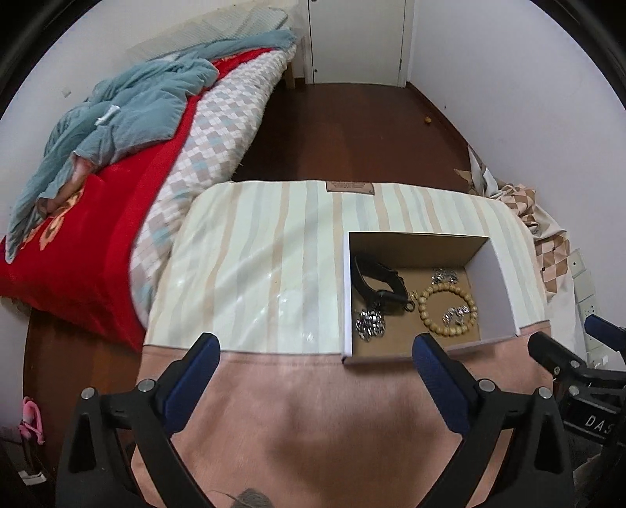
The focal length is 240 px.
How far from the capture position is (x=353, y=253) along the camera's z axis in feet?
0.849

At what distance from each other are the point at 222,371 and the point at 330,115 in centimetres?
156.7

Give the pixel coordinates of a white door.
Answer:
(356, 39)

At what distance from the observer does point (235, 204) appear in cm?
35.3

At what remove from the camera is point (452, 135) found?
3.936 ft

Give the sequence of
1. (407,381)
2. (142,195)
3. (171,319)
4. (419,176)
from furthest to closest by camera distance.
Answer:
1. (419,176)
2. (142,195)
3. (171,319)
4. (407,381)

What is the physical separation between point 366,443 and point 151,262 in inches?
14.11

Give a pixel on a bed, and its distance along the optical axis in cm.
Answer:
(219,110), 51.2 cm

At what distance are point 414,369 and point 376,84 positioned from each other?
236.2 centimetres

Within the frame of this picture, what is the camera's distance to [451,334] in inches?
9.39

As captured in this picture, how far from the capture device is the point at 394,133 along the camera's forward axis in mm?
1227

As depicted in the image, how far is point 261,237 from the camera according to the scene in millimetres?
317

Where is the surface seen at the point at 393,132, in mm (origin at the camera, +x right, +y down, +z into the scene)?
(470, -801, 1232)

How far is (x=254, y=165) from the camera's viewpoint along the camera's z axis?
1.094m

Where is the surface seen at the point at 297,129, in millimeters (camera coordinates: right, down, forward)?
(-100, -807, 1263)

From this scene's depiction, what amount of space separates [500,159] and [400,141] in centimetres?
58.2

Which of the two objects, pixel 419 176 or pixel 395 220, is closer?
pixel 395 220

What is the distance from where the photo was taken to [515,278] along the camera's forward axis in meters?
0.269

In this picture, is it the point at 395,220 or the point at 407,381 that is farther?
the point at 395,220
